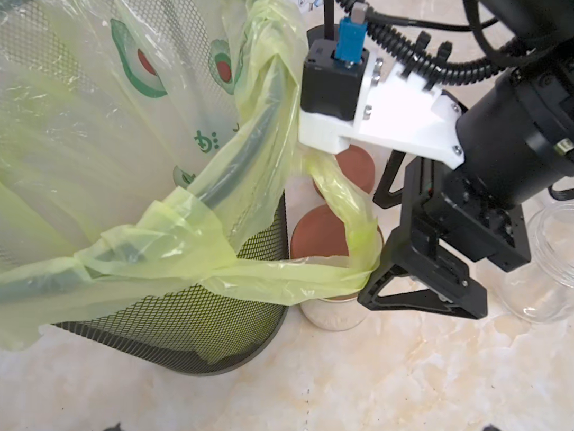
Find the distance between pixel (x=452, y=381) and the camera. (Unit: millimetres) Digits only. 337
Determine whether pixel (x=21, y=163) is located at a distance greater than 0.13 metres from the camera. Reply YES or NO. YES
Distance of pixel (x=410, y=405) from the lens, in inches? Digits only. 13.0
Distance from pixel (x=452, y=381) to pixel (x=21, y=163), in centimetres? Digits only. 41.3
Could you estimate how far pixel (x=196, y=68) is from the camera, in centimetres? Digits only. 30.0
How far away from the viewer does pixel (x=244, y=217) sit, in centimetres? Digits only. 17.3
